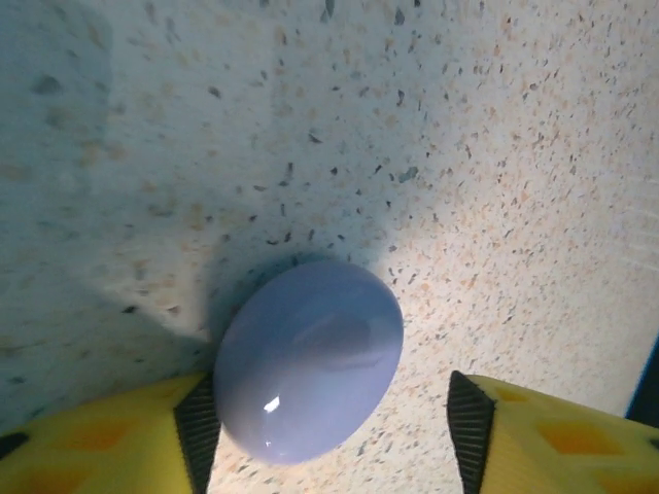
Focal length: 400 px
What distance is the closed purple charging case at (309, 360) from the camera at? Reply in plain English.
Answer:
8.2 centimetres from the camera.
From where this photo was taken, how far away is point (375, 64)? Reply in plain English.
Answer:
Maybe 9.3 centimetres.
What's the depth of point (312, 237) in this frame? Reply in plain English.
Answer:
It's roughly 9.8 centimetres from the lens.
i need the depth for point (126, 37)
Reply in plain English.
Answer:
6.3 centimetres or so.
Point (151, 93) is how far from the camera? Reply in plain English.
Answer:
Point (151, 93) sits about 6.8 centimetres away.
